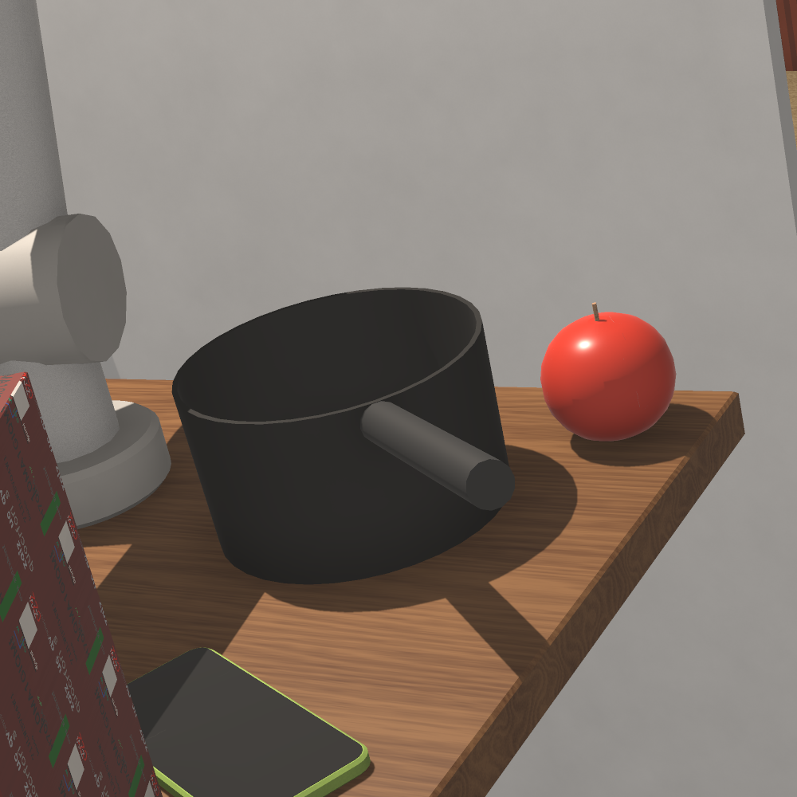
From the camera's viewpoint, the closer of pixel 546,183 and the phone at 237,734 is the phone at 237,734.
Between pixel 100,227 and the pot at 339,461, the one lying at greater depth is pixel 100,227.
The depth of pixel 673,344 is 1251 millimetres.
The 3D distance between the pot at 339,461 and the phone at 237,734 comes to 160 millimetres.
